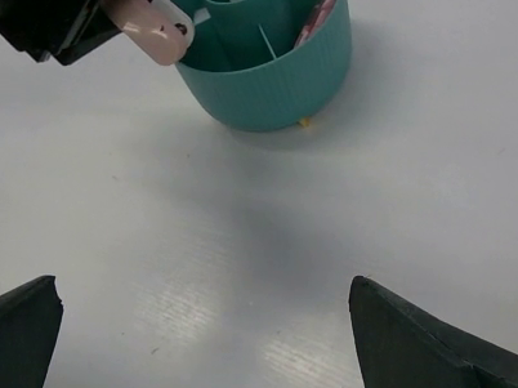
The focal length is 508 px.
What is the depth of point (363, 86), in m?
0.43
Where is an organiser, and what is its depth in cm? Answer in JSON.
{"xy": [266, 73], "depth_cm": 36.2}
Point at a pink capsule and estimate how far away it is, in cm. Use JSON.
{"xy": [321, 14], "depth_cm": 38.2}
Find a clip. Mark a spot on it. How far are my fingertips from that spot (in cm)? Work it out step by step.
Where the fingertips would meet: pixel (202, 291), depth ≈ 14.9 cm
Clip: pixel (156, 28), depth ≈ 32.0 cm
Forward = object depth - fingertip depth = 32.0 - 14.9 = 17.1 cm
Right of the fingertips ≈ -3.6 cm
Down from the fingertips ≈ -14.4 cm
Straight-line distance = √(forward² + right² + down²) = √(17.1² + (-3.6)² + (-14.4)²) = 22.6 cm
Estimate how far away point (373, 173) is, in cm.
39.7
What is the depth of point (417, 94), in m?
0.41
